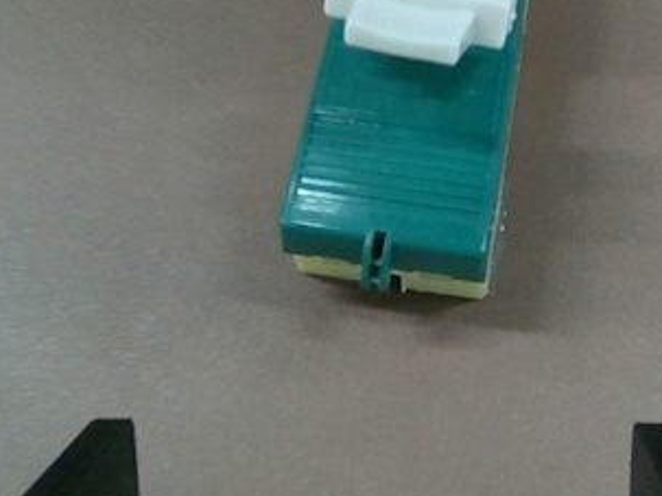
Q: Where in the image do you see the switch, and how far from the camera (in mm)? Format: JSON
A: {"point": [405, 110], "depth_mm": 180}
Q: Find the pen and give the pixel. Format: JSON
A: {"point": null}
